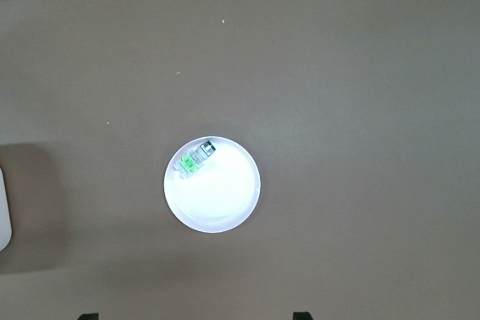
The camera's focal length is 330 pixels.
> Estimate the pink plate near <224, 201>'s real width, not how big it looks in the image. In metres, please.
0.187
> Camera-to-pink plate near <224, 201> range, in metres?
0.644
